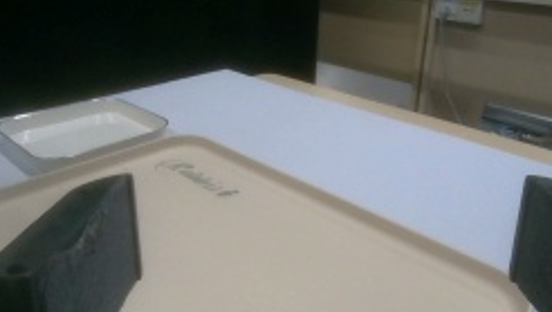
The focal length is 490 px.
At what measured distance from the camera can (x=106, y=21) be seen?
2.938 feet

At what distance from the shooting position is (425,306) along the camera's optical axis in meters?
0.296

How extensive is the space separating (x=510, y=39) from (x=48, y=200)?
3.031 ft

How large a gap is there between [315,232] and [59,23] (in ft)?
2.222

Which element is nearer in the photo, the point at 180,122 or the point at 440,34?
the point at 180,122

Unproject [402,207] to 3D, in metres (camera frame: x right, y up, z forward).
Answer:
(0.106, -0.043, 0.406)

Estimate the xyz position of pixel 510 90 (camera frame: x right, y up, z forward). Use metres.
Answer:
(0.495, 0.137, 1.026)

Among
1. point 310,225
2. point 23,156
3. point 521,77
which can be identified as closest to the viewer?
point 310,225

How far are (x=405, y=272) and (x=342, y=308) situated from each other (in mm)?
58

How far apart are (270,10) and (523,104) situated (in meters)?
0.576

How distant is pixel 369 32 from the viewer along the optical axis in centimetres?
122.0

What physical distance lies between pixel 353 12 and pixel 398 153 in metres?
0.813

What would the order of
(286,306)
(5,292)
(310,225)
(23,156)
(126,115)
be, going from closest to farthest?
(5,292), (286,306), (310,225), (23,156), (126,115)

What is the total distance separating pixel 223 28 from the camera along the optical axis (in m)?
1.048

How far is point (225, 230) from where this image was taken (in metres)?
0.373

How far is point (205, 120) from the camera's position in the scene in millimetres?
589

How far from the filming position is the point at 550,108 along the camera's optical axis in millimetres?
986

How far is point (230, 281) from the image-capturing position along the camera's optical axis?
319mm

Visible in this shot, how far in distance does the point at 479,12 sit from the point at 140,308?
95.7 cm

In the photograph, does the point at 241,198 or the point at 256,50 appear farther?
the point at 256,50

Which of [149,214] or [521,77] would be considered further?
[521,77]

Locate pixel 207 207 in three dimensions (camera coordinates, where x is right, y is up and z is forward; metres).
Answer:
(-0.056, -0.043, 0.403)

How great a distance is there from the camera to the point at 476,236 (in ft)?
1.206
